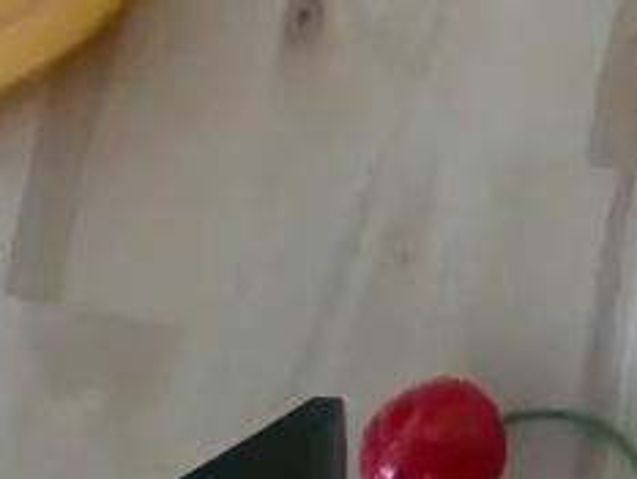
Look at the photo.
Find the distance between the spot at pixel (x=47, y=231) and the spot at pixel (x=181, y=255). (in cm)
Approximately 2.8 centimetres

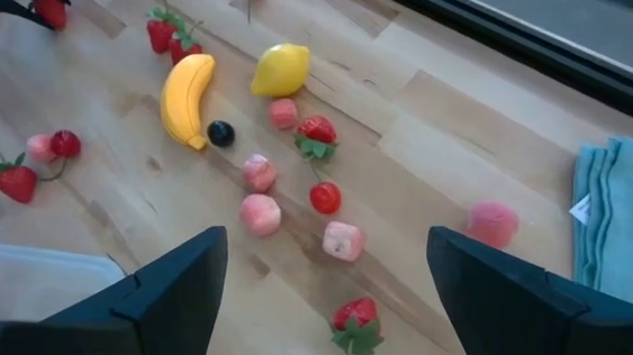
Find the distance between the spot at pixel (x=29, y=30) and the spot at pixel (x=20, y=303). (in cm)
Approximately 33.2 centimetres

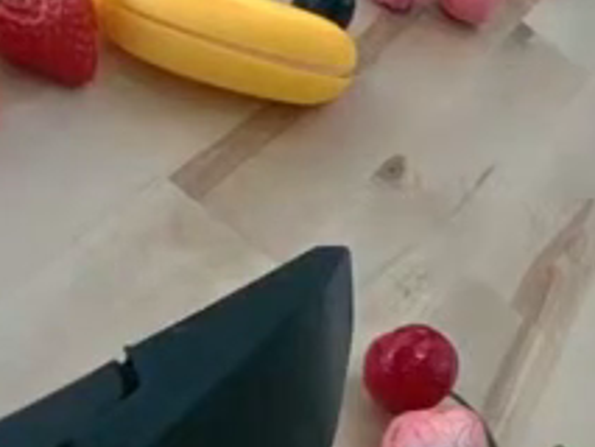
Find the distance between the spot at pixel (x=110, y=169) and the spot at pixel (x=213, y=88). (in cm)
Approximately 6.6 centimetres

